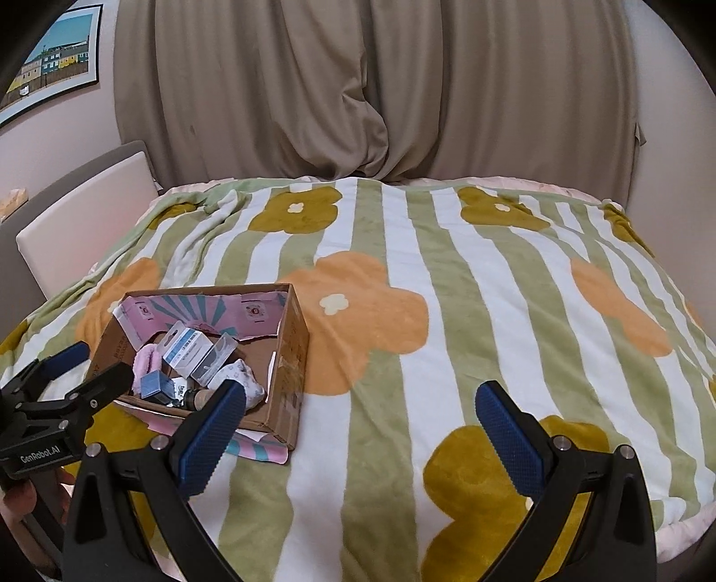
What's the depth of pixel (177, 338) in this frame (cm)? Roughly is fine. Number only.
36
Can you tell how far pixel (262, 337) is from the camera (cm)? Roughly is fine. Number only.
38
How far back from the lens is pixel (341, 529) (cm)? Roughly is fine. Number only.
20
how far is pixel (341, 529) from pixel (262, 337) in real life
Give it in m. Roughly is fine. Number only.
0.28
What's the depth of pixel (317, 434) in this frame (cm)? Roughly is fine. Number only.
29
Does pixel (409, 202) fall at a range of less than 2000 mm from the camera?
yes
